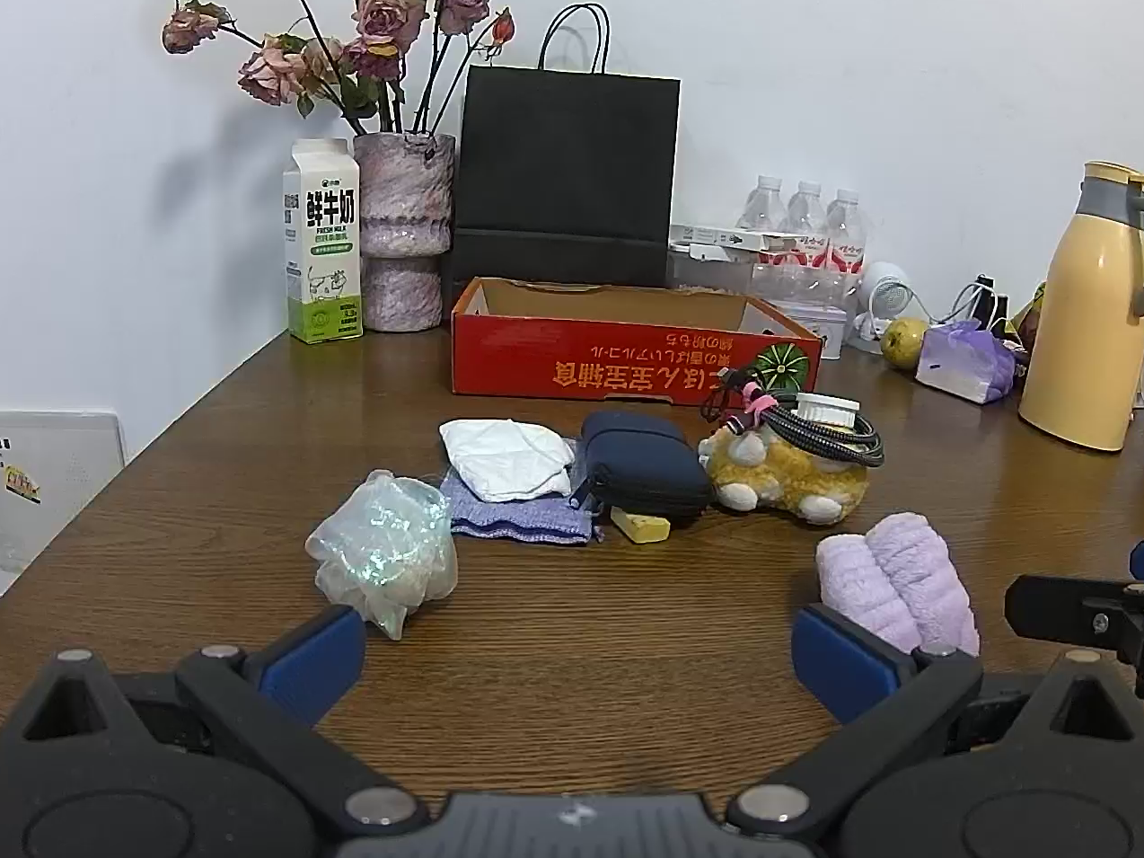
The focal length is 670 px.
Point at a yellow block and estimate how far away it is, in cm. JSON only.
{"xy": [645, 529], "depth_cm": 35.6}
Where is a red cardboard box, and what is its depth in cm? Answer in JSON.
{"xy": [594, 342], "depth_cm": 55.6}
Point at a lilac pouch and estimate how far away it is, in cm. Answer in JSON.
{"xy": [964, 363], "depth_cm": 69.6}
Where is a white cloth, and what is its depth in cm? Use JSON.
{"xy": [510, 460], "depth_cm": 41.1}
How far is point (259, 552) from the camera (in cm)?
32.1
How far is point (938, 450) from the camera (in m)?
0.53
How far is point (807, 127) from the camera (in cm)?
83.5
